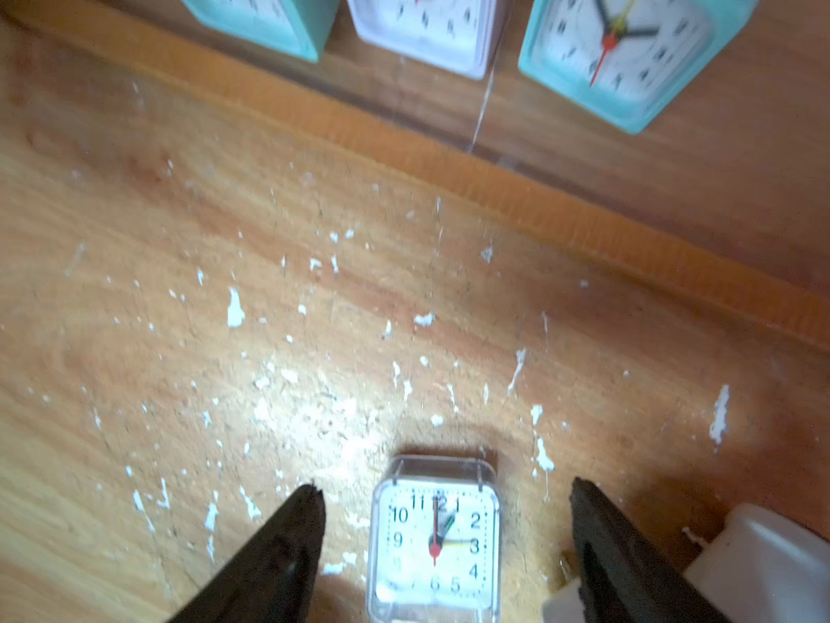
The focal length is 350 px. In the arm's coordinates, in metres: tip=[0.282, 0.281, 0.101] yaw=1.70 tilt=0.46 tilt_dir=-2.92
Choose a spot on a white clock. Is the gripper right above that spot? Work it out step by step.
White clock: pixel (437, 507)
Going straight down, the gripper lands at: (455, 406)
Error right in the image ≈ -0.008 m
Error up in the image ≈ -0.037 m
Image right, in the arm's axes = (cos(yaw), sin(yaw)) = (cos(1.70), sin(1.70)) = (-0.129, 0.992)
Image up, in the arm's axes = (-sin(yaw), cos(yaw)) = (-0.992, -0.129)
Move = error right × image right + error up × image up = -0.008 × (-0.129, 0.992) + (-0.037) × (-0.992, -0.129) = (0.038, -0.003) m
Goal = tip + move = (0.282, 0.281) + (0.038, -0.003) = (0.320, 0.278) m
Length of the move = √(0.038² + (-0.003)²) = 0.038 m
Lined up (within 0.02 m)? 0.038 ≥ 0.02, so no
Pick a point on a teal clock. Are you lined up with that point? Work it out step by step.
Teal clock: pixel (617, 55)
Going straight down, the gripper lands at: (455, 406)
Error right in the image ≈ 0.062 m
Error up in the image ≈ 0.138 m
Image right, in the arm's axes = (cos(yaw), sin(yaw)) = (cos(1.70), sin(1.70)) = (-0.129, 0.992)
Image up, in the arm's axes = (-sin(yaw), cos(yaw)) = (-0.992, -0.129)
Move = error right × image right + error up × image up = 0.062 × (-0.129, 0.992) + 0.138 × (-0.992, -0.129) = (-0.145, 0.044) m
Goal = tip + move = (0.282, 0.281) + (-0.145, 0.044) = (0.137, 0.325) m
Length of the move = √((-0.145)² + 0.044²) = 0.152 m
Lined up (within 0.02 m)? 0.152 ≥ 0.02, so no
